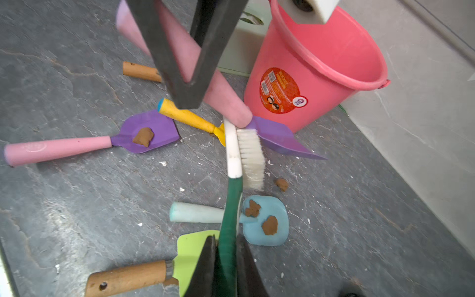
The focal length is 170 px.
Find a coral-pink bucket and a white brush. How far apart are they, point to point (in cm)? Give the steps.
Coral-pink bucket: at (321, 64), depth: about 20.2 cm
White brush: at (246, 154), depth: about 11.9 cm
Difference in the image plane: about 14.2 cm
Depth difference = 20.2 - 11.9 = 8.3 cm
Straight-line distance = sqrt(difference in the image plane^2 + depth difference^2) = sqrt(14.2^2 + 8.3^2) = 16.4 cm
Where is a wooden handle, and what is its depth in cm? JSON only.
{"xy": [128, 278], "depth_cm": 18.7}
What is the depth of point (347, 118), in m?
0.496
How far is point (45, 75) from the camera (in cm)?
27.7
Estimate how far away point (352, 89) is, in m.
0.224
